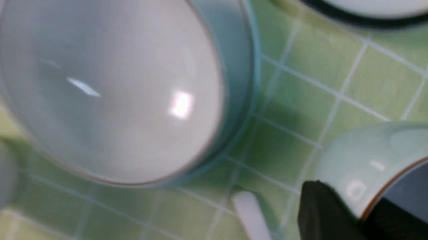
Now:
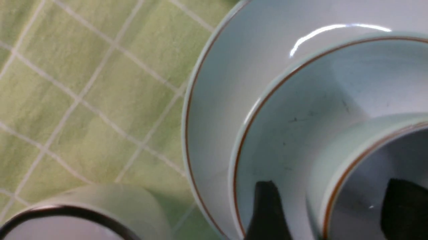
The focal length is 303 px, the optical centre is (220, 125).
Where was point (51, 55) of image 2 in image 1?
out of view
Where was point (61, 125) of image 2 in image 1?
out of view
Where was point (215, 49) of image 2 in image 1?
out of view
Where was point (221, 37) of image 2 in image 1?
out of view
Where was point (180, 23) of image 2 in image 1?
out of view
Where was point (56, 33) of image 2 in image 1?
out of view
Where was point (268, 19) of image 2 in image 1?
out of view
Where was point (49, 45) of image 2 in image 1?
out of view
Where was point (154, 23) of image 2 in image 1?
out of view
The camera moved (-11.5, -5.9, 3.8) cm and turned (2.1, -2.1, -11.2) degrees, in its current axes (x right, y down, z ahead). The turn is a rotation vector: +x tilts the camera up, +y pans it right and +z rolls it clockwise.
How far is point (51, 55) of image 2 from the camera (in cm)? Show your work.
Match in image 1: out of view, so can't triangulate
Estimated depth ≈ 18.0 cm
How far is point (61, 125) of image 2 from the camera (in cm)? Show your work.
Match in image 1: out of view, so can't triangulate
Estimated depth ≈ 18.6 cm
